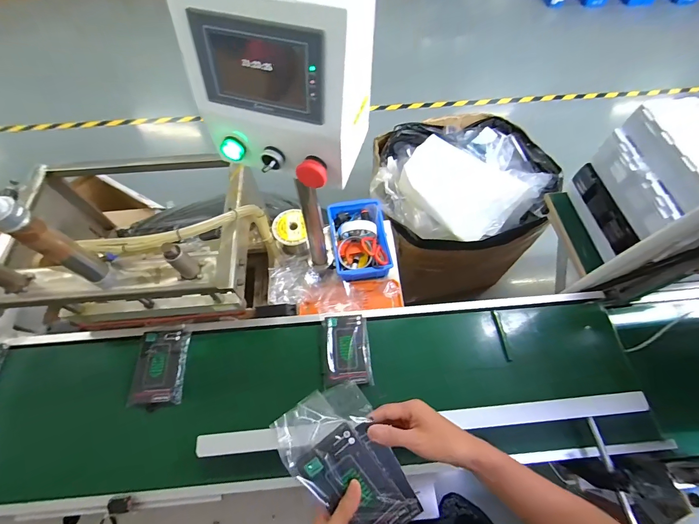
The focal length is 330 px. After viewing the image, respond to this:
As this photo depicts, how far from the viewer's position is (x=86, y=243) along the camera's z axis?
1.497 ft

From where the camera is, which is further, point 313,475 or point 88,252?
point 88,252

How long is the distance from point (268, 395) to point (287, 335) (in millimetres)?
117

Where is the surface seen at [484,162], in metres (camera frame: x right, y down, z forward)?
(0.449, -0.331, 1.093)

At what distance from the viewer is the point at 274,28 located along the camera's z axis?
12.01 inches

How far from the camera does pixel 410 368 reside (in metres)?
1.173

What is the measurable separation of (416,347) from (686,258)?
29.60 inches

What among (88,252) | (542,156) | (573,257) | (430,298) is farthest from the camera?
(430,298)

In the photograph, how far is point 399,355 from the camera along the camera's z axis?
1.198 m

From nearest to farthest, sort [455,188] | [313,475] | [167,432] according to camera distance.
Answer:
[313,475], [167,432], [455,188]

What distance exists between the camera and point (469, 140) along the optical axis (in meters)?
1.245

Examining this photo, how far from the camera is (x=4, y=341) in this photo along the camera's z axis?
0.641 meters

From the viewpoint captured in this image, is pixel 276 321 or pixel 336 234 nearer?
pixel 276 321

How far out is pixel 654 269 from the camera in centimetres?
64.1

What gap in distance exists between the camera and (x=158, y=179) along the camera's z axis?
1686mm

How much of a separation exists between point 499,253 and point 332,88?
4.018ft

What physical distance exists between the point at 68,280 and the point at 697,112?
117.7 cm

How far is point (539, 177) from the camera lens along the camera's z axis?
1.087 m

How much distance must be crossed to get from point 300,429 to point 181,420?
29.8 centimetres

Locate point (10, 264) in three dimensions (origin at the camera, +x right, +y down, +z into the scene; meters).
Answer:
(-0.540, 0.004, 0.523)

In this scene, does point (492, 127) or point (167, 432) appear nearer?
point (167, 432)

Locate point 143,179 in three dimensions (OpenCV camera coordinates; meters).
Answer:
(-1.028, -0.410, 1.638)

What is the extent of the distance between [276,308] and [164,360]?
22.8 cm
